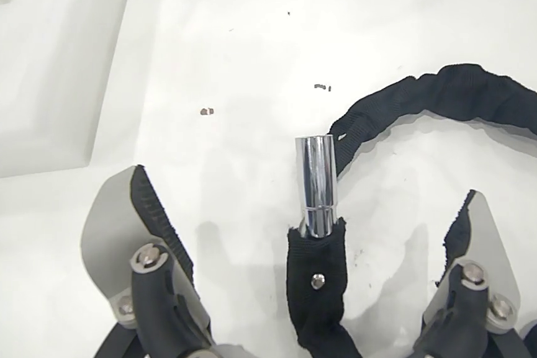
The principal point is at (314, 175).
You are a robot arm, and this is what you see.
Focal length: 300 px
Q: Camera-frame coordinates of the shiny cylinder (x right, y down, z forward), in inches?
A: (0.0, -0.4, 4.8)
